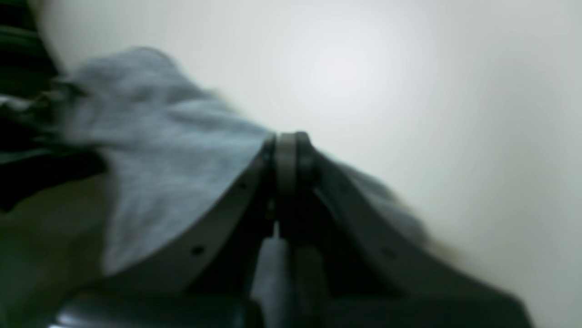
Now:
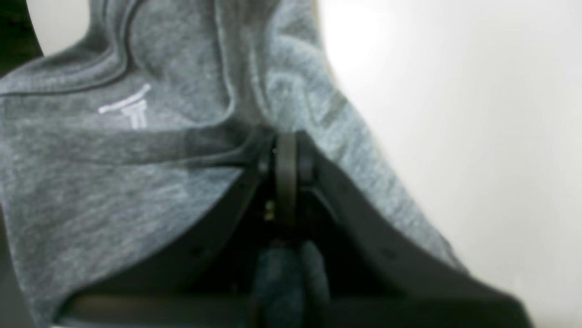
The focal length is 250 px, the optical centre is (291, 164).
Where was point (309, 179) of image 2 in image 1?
on the gripper
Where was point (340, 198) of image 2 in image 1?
on the gripper
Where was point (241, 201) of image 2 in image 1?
on the gripper
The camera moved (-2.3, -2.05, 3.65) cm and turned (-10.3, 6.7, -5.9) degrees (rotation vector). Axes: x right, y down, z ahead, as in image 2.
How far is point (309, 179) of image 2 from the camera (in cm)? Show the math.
Same point in image 1: it moves with the camera, so can't triangulate
Depth by eye: about 9.1 cm
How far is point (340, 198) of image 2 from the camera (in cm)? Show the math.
Same point in image 1: it moves with the camera, so can't triangulate
Depth by eye: about 7.7 cm
